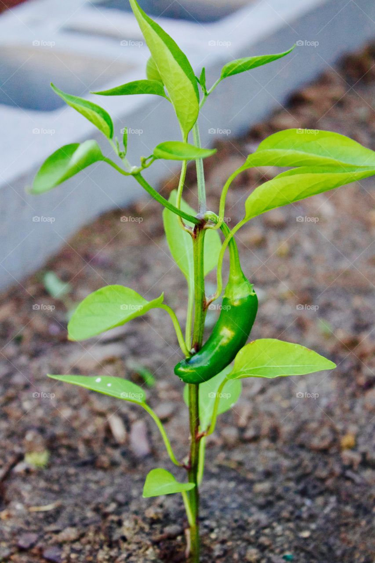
> Looking at the picture, what's the actual width of the small pebble located at (140, 439)?
around 1.1 centimeters
> Who's farther from the camera here, the green chili pepper located at (224, 326) or the small pebble located at (140, 439)?
the small pebble
> How long is the small pebble located at (140, 439) at its longest point?
around 2.4 centimeters
